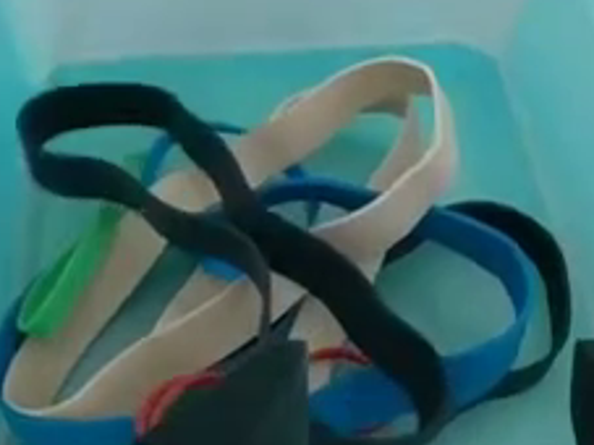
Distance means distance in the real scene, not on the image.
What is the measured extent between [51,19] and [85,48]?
16 mm

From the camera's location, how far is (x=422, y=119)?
0.821ft

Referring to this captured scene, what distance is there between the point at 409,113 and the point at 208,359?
9.5 cm

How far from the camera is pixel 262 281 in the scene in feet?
0.684

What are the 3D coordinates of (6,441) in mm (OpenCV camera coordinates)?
(-73, 56, 220)

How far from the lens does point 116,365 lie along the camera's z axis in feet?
0.675

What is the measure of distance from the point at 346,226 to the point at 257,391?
12.5 centimetres

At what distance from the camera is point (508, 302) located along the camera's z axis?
9.91 inches

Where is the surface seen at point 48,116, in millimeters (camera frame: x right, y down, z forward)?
(-66, -28, 233)

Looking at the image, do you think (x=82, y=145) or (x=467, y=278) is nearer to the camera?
(x=467, y=278)

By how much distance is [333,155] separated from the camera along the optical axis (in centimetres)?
27.9

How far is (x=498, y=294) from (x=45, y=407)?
13.2cm

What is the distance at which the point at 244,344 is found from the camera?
0.216 meters

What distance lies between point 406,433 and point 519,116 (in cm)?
13.4

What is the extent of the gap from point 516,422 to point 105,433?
10.9 centimetres

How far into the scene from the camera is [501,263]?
0.771 feet

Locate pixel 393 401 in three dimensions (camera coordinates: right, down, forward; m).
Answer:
(0.024, 0.043, 0.203)

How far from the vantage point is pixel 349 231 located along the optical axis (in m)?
0.212

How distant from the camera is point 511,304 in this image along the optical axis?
251mm
